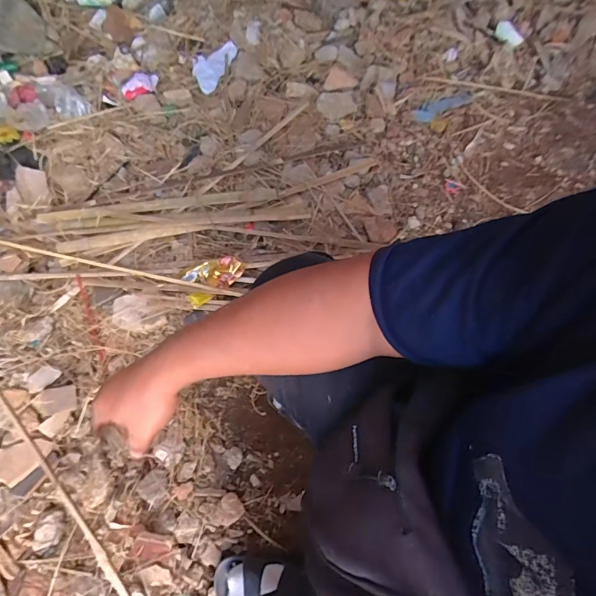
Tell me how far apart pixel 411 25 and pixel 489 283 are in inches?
48.49

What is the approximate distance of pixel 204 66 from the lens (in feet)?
3.718

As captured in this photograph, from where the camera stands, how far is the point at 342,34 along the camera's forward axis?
1.220m

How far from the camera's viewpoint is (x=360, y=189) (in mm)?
1004

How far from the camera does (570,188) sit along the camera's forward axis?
1018 millimetres

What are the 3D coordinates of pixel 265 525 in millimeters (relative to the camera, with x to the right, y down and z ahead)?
(-59, 409, 737)

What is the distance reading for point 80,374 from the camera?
0.825 meters

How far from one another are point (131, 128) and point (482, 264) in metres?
1.070

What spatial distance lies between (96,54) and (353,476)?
1.380 m

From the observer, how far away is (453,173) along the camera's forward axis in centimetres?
104.7

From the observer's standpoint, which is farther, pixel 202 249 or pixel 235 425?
pixel 202 249

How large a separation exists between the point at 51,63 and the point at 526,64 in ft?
4.550

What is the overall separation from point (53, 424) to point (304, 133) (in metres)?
0.869

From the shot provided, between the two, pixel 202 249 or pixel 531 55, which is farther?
pixel 531 55

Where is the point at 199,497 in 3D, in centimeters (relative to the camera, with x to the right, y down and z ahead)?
(-17.9, 36.4, 74.8)

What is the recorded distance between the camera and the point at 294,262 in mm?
516

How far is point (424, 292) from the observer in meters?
0.322

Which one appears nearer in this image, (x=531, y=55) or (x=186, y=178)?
(x=186, y=178)

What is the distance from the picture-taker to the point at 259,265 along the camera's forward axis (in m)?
0.927

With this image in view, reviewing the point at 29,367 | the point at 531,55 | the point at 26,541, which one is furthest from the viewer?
the point at 531,55

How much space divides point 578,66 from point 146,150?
126.4 cm

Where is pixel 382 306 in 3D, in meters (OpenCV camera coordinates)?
(0.072, 0.007, 0.348)

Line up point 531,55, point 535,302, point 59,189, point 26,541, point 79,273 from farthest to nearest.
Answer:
1. point 531,55
2. point 59,189
3. point 79,273
4. point 26,541
5. point 535,302
